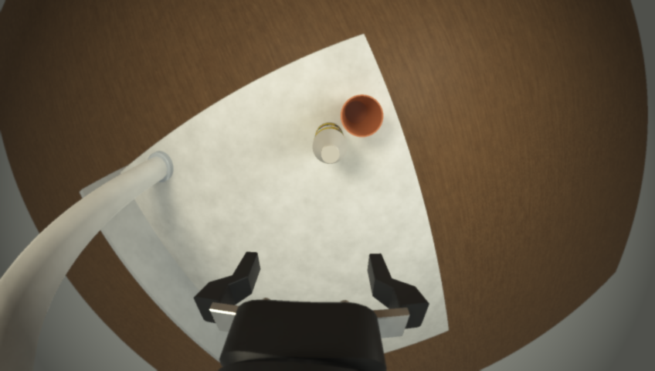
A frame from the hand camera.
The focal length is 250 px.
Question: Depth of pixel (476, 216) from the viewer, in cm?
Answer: Somewhere near 161.6 cm.

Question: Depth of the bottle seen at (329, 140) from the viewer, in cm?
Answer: Somewhere near 42.4 cm.

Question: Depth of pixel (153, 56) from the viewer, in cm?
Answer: Somewhere near 118.3 cm.

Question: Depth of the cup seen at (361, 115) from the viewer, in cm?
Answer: Somewhere near 55.5 cm.

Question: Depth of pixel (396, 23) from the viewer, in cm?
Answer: Somewhere near 116.0 cm.

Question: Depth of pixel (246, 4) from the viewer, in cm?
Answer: Somewhere near 110.7 cm.

